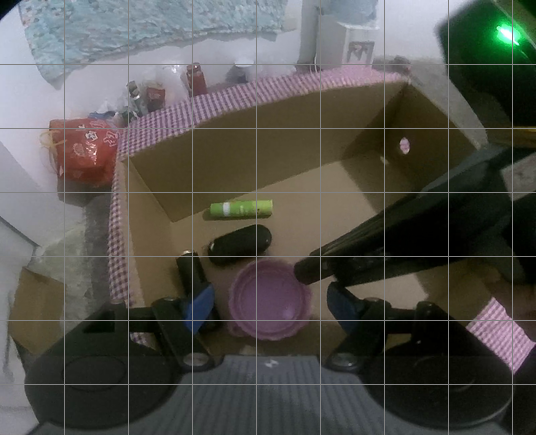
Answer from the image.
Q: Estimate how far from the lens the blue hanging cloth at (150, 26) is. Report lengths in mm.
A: 785 mm
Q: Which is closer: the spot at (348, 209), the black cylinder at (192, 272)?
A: the black cylinder at (192, 272)
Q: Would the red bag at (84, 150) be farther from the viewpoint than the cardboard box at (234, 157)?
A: yes
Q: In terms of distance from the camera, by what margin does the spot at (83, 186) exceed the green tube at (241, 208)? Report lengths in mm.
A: 534 mm
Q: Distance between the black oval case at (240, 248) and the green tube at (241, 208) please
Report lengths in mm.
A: 48 mm
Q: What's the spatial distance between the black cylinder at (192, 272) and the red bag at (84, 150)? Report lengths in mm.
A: 770 mm
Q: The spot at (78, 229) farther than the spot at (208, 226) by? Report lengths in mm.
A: 518 mm
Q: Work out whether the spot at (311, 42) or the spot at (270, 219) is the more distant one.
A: the spot at (311, 42)
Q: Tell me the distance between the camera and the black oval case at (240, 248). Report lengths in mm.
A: 241 mm
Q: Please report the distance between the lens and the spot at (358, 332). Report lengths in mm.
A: 74 mm
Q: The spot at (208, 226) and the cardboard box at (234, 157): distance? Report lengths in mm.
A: 81 mm
